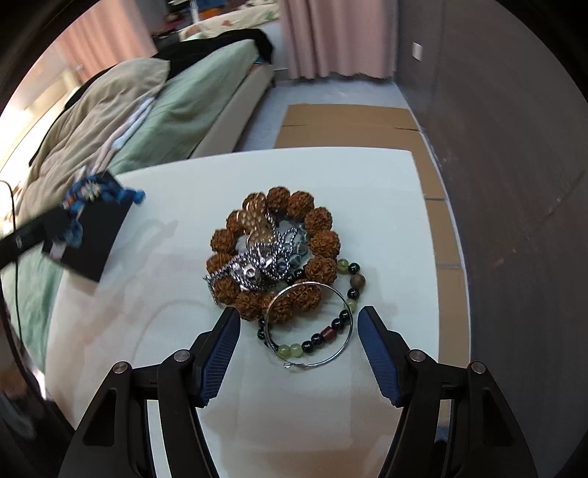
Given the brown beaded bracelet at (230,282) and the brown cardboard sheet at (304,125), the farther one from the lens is the brown cardboard sheet.
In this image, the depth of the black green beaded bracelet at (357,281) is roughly 14 cm.
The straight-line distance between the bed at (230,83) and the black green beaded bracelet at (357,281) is 90 cm.
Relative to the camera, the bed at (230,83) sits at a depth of 66 cm.
